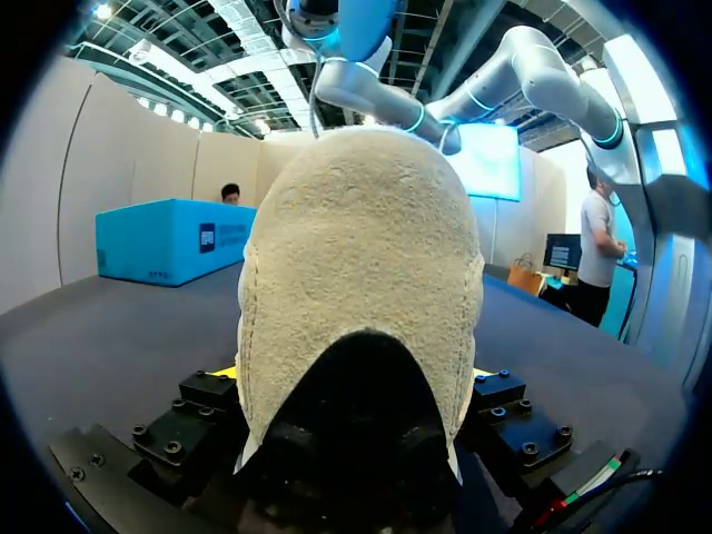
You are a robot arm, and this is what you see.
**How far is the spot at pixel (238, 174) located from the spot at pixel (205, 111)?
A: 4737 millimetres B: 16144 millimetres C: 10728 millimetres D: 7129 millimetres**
A

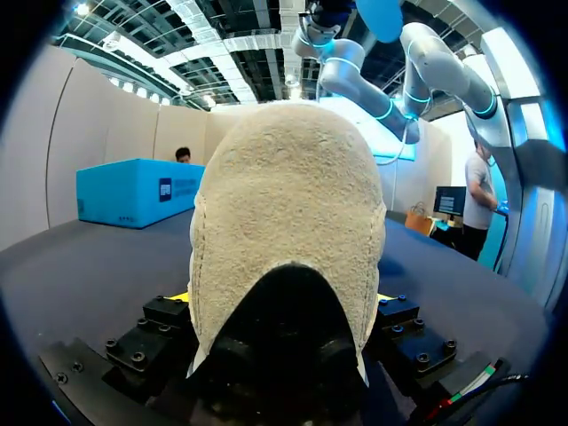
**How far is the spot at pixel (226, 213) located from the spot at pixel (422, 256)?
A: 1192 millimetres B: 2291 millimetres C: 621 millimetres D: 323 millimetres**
D

